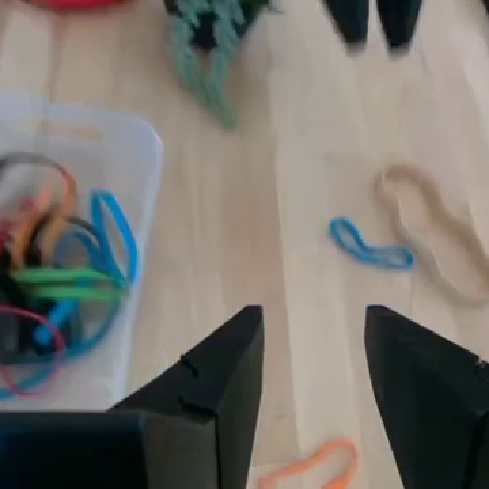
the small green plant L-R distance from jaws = Left by 68 mm.
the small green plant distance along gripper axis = 324 mm.
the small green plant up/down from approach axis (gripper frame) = Up by 57 mm.
